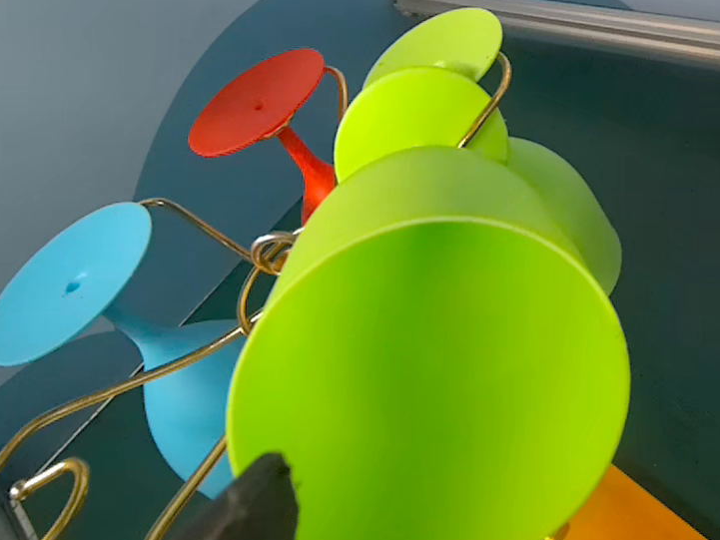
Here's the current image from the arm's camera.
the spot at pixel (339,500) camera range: 18.3 centimeters
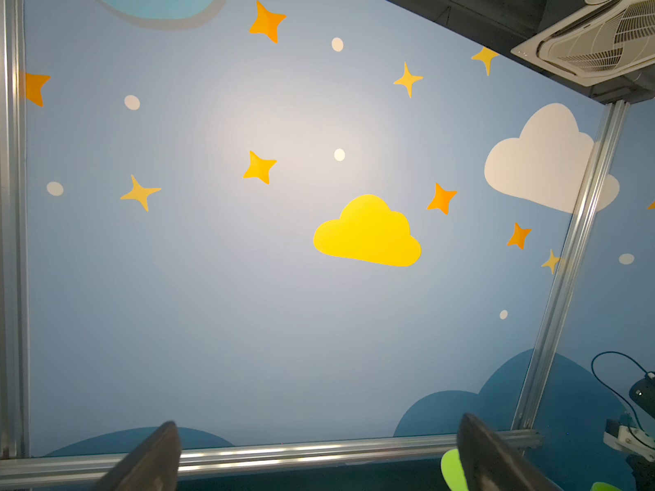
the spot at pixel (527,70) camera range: 65.8 centimeters
